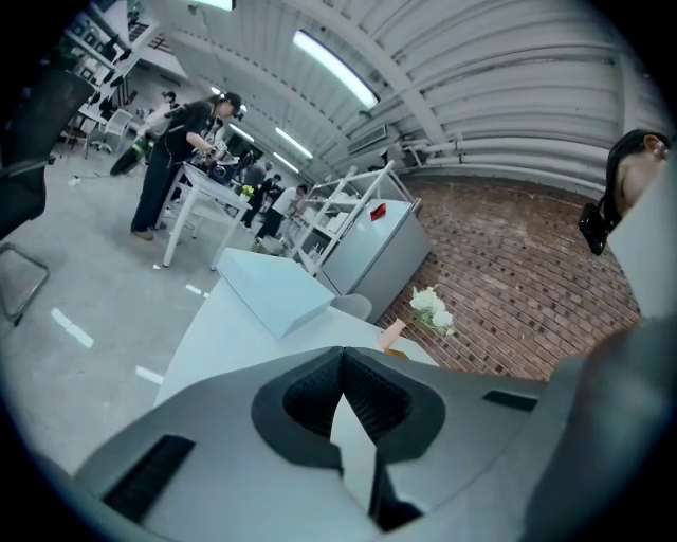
nearer item, the point at (337, 195) vs the point at (373, 304)	the point at (373, 304)
the point at (295, 152) distance to camera	446 cm
sensor-to-point at (311, 131) distance	314 cm
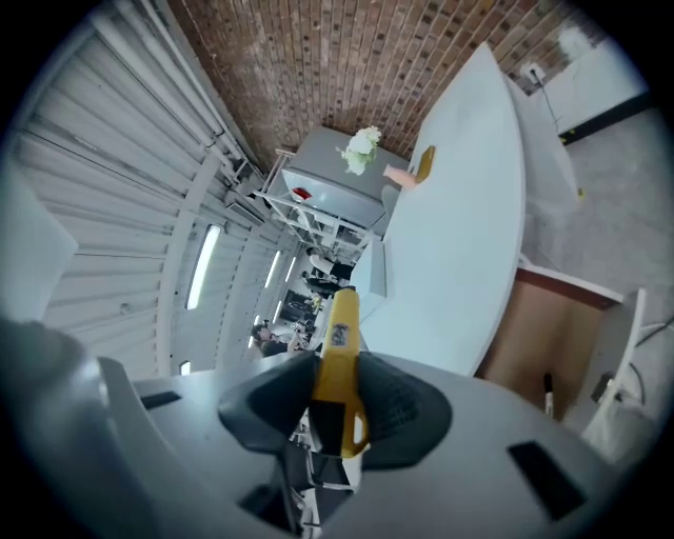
nearer item, the point at (483, 247) vs the point at (244, 248)	the point at (483, 247)
the point at (202, 251) distance to camera	166 cm
sensor-to-point at (241, 176) distance	189 cm
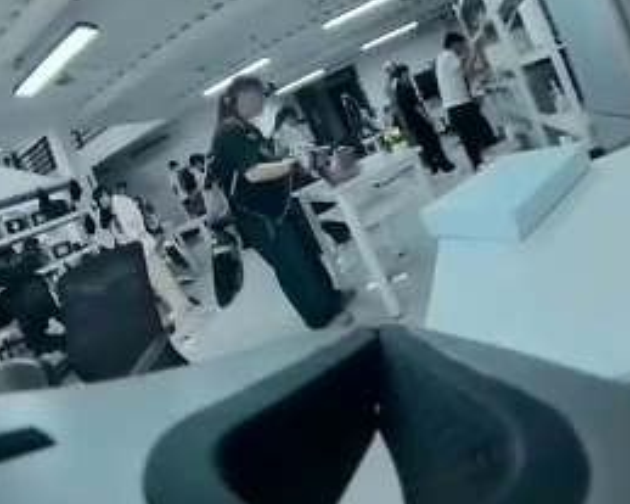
nearer item, the point at (414, 25) vs the point at (614, 52)	the point at (614, 52)
the point at (232, 329) distance to camera	293 cm
sensor-to-point at (203, 325) distance	324 cm
